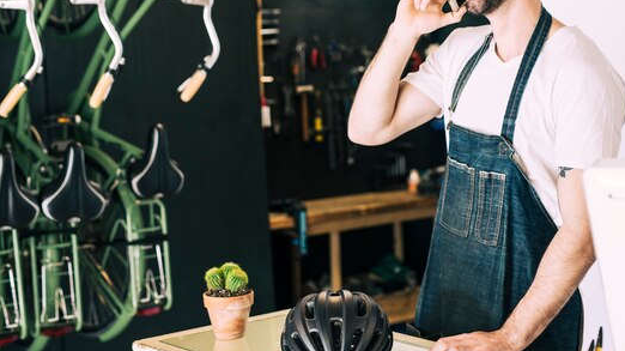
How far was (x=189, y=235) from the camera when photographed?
5.27m

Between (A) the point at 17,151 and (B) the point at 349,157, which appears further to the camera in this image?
(B) the point at 349,157

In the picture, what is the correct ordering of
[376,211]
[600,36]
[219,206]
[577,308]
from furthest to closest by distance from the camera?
[376,211], [219,206], [600,36], [577,308]

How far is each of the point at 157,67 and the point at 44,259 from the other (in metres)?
1.10

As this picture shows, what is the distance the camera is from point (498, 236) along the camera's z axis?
107 inches

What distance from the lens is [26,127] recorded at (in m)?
4.60

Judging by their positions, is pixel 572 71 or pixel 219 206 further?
pixel 219 206

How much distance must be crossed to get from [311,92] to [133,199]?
9.48 feet

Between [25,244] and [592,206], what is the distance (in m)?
3.37

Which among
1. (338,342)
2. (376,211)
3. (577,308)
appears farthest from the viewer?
(376,211)

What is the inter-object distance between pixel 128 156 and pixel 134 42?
555 mm

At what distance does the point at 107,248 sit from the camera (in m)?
4.90

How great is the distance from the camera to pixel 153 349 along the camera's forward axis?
260 centimetres

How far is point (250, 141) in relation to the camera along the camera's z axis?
18.0 ft

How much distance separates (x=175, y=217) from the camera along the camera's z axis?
522 centimetres

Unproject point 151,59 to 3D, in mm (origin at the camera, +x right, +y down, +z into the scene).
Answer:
(-789, -569, 5098)

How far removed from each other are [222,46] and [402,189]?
3200 millimetres

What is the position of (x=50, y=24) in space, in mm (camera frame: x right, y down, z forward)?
(-1191, -687, 4739)

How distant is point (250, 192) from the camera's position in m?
5.52

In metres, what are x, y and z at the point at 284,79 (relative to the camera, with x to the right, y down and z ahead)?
(-0.20, -0.69, 7.54)

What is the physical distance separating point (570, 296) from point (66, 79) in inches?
116

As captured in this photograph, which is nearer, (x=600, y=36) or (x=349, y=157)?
(x=600, y=36)

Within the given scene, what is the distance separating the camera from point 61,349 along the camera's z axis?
4.83m
